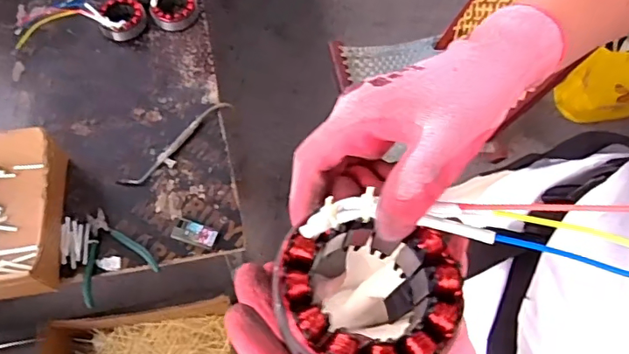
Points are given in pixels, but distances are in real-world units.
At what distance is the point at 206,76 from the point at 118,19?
0.679 ft

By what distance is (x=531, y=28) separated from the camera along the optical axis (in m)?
0.27

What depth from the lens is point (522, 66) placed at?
262 mm

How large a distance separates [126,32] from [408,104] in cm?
84.2

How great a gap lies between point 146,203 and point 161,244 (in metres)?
0.08

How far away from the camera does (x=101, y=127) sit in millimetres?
844

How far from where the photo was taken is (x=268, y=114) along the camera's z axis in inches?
60.75

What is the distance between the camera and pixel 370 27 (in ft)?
5.61

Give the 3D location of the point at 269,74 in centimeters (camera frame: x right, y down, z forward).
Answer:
(-14.6, -33.3, 161.8)

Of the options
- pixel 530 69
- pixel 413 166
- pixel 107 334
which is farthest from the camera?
pixel 107 334

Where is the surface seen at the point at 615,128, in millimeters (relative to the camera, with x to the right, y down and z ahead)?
(917, -146, 1549)

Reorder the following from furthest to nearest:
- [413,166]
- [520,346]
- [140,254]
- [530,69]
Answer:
[140,254], [520,346], [530,69], [413,166]

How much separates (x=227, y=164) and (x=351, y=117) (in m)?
0.61

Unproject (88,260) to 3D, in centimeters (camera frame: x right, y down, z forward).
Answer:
(-34.2, 12.6, 74.0)

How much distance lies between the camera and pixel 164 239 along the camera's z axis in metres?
0.77

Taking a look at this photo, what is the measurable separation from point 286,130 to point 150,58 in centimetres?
65.0

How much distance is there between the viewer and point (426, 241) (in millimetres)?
240

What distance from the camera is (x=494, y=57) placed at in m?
0.26

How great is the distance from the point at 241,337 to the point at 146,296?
1025 millimetres

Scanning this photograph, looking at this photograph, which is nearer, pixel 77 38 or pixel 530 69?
pixel 530 69

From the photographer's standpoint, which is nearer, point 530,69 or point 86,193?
point 530,69

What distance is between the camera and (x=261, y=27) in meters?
1.71
